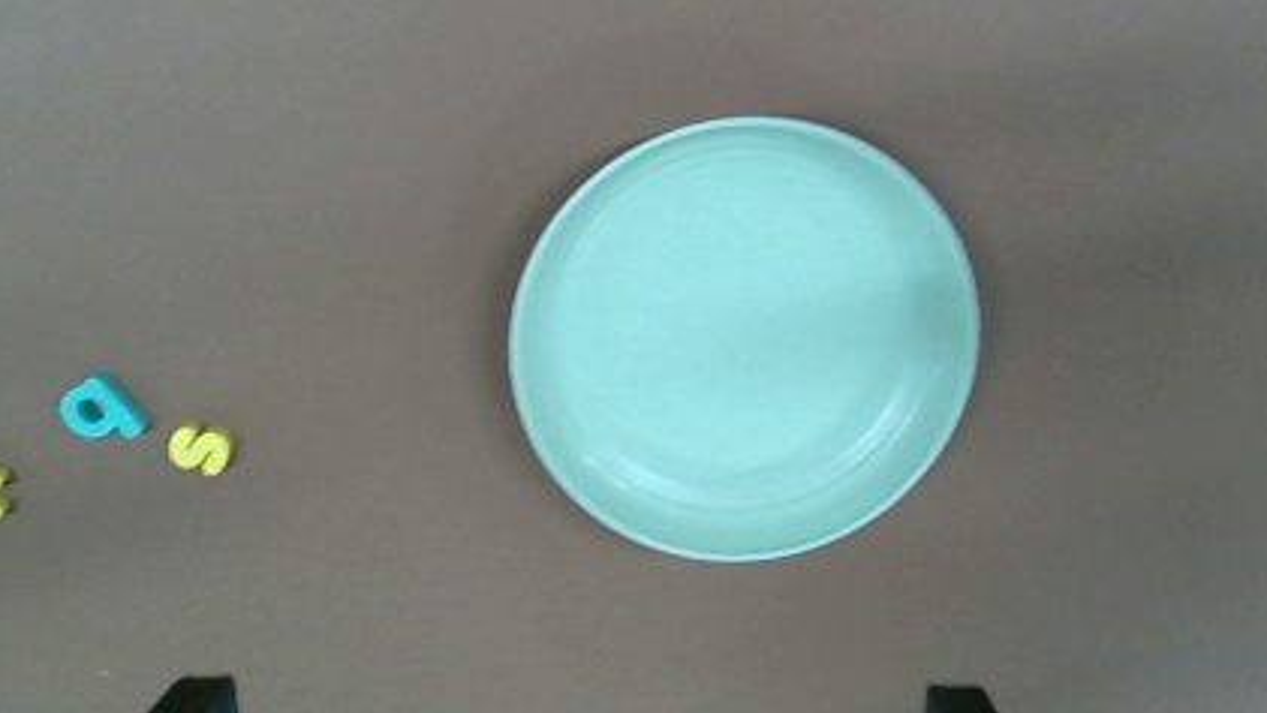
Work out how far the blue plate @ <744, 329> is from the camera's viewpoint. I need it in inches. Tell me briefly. From the viewpoint of this photo, the blue plate @ <744, 329> is 20.2 inches away.
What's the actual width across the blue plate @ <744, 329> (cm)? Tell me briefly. The blue plate @ <744, 329> measures 20.1 centimeters across.
